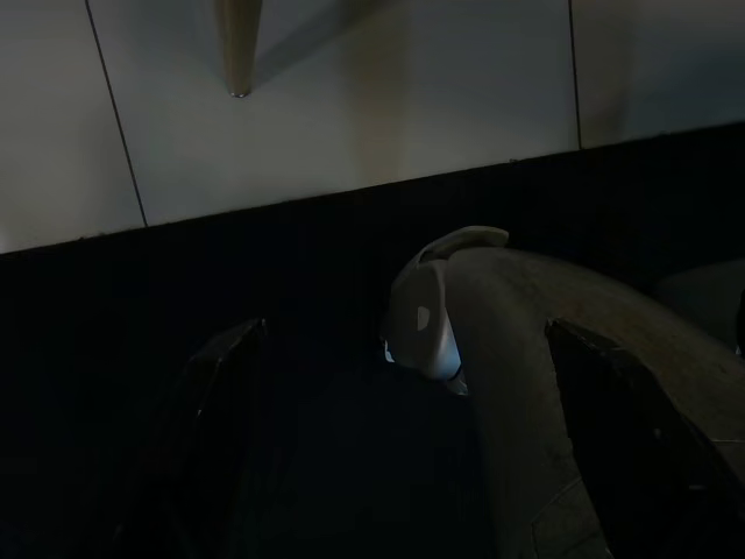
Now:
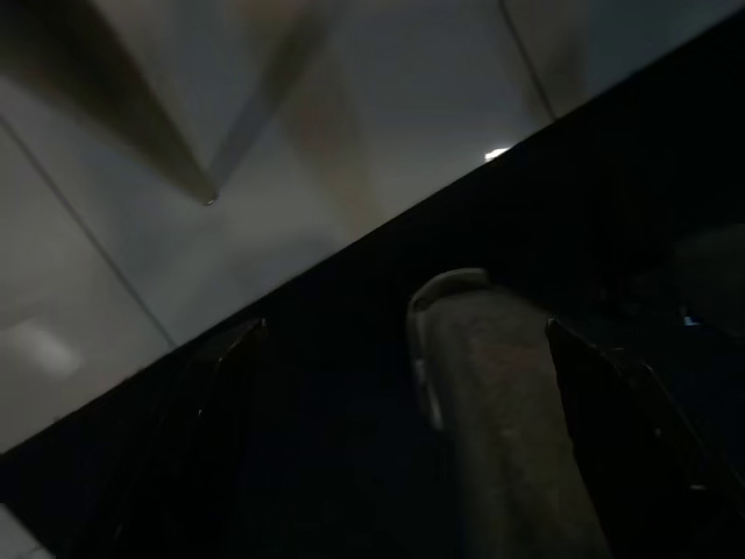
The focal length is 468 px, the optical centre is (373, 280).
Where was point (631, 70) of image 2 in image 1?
[652, 132]
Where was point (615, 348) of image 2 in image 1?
on the gripper
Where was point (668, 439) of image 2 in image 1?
on the gripper
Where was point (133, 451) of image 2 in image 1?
on the gripper
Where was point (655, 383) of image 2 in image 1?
on the gripper
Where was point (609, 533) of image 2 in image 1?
on the gripper
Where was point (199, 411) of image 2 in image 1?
on the gripper
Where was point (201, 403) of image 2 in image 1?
on the gripper
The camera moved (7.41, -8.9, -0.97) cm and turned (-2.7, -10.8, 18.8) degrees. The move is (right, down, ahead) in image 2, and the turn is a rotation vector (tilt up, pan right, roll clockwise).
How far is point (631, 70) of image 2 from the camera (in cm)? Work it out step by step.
Same point in image 1: (652, 132)
Lens distortion: small
With the camera's turn undone = (652, 132) rotated by (2.7, 10.8, -18.8) degrees = (714, -26)
Shift in y = -26 - 70 = -96 px
Pixels from centre = -26 - 280 = -306 px
Depth = (focal length * move down - pixels from centre * move ahead) / shift = (468 * (-8.9) - (-306) * (-0.97)) / (-96) = (-4165.2 - 296.82) / (-96) = -4462.02 / (-96) = 46.5 cm
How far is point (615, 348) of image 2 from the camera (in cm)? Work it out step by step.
Same point in image 1: it moves with the camera, so can't triangulate
Estimated depth: about 8.7 cm
